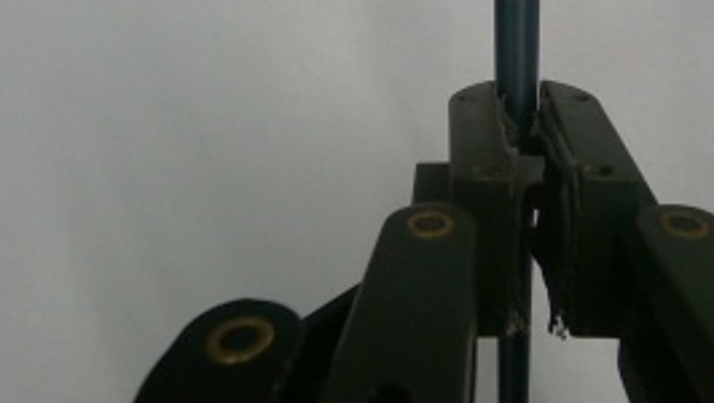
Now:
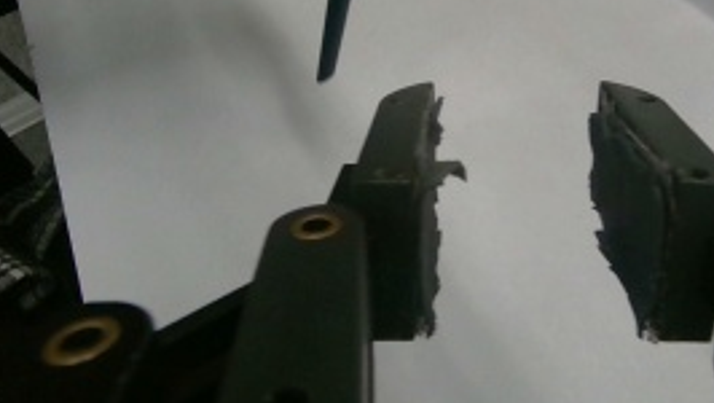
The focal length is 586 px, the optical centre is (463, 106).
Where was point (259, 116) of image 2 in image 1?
out of view
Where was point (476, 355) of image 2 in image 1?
[314, 213]
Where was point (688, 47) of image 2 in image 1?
out of view
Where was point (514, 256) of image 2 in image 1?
[367, 112]
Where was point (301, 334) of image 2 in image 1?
on the gripper
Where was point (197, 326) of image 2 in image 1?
on the gripper
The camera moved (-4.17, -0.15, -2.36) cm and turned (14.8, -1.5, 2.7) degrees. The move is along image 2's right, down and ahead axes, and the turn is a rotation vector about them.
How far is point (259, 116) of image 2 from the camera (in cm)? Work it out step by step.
Same point in image 1: out of view, so can't triangulate
Estimated depth ≈ 25.0 cm
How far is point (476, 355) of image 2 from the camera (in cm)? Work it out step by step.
Same point in image 1: (314, 213)
Lens distortion: small
Corrected for the turn = (314, 213) rotated by (-14.8, 1.5, -2.7) degrees = (327, 387)
Shift in x = 327 - 476 = -149 px
Pixels from centre = 327 - 463 = -136 px
Depth = (focal length * move right - pixels from centre * move ahead) / shift = (586 * (-4.17) - (-136) * (-2.36)) / (-149) = (-2443.62 - 320.96) / (-149) = -2764.58 / (-149) = 18.6 cm
